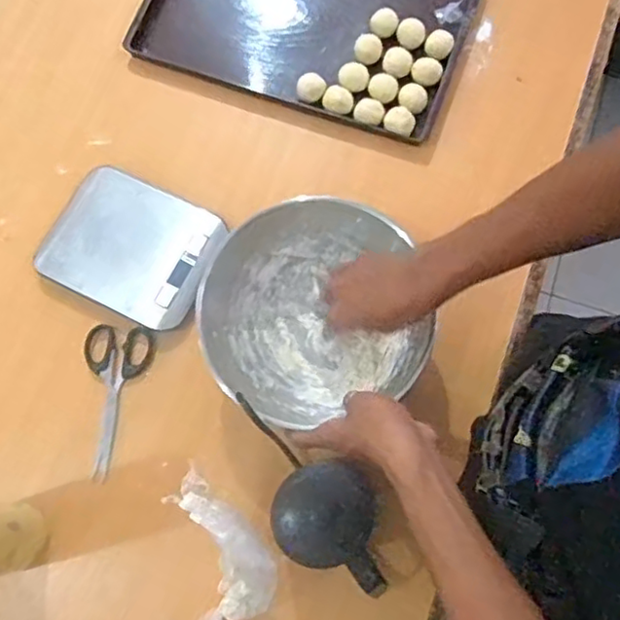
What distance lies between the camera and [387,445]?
492 mm

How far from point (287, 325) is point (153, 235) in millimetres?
175

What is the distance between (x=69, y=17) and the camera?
0.793m

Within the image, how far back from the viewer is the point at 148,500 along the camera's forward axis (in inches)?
25.46

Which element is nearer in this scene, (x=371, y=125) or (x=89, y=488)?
(x=89, y=488)

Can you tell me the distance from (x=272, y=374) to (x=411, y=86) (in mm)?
356

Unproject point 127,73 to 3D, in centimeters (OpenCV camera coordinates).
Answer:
(-21.1, -27.6, 76.9)

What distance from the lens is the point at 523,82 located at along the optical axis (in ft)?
2.411

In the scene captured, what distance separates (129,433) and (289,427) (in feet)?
0.594

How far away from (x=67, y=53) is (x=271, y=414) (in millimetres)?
505

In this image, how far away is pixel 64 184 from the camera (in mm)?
748

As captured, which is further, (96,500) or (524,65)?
(524,65)

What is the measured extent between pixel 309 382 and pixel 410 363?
107 millimetres

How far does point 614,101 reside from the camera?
2.403ft

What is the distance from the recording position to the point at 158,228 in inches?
27.80

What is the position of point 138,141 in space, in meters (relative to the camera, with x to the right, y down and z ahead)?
(-0.195, -0.193, 0.756)

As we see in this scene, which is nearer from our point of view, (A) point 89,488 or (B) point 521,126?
(A) point 89,488

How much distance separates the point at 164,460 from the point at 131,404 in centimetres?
6.6

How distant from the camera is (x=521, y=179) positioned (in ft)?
2.329

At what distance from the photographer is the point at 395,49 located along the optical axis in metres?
0.727

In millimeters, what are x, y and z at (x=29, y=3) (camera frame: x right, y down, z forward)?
(-332, -366, 795)
